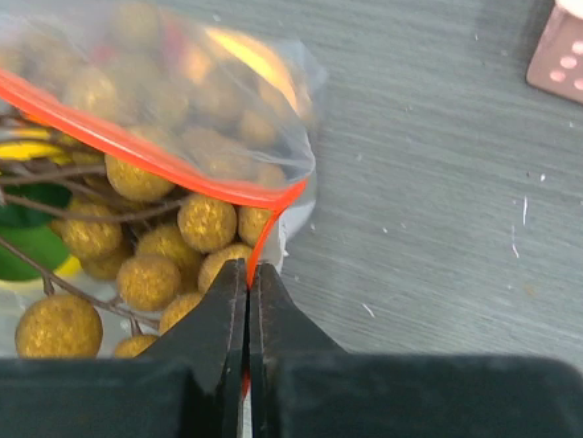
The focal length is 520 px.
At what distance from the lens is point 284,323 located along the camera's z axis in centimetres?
9.7

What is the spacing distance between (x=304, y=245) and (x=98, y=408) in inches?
11.74

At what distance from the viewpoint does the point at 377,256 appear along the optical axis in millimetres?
325

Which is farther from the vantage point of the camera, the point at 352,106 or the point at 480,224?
the point at 352,106

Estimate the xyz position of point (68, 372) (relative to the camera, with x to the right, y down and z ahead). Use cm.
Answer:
(-1.5, 1.0, 3.3)

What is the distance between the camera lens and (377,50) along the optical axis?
365 millimetres

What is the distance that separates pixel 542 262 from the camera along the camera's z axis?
31.7 centimetres

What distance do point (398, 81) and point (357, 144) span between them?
5.5 centimetres

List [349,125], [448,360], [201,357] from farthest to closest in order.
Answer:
[349,125]
[201,357]
[448,360]

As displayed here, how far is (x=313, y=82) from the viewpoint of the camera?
361mm

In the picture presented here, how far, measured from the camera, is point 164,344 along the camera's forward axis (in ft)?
0.282

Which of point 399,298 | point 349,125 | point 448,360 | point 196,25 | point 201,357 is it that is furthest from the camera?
point 196,25

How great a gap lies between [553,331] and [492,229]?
6.6 cm

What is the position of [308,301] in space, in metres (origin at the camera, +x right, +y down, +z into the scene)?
(0.010, 0.050, 0.320)

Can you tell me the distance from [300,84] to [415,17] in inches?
3.75

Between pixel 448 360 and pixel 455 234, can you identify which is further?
pixel 455 234

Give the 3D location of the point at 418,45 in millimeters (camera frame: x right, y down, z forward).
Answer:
(88, -120, 364)

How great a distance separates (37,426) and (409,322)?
29.8cm

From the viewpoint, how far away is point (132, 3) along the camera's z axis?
0.390 meters

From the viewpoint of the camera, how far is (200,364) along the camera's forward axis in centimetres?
7.7

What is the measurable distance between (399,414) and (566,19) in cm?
30.5

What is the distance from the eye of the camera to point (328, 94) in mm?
358

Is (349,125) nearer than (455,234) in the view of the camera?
No
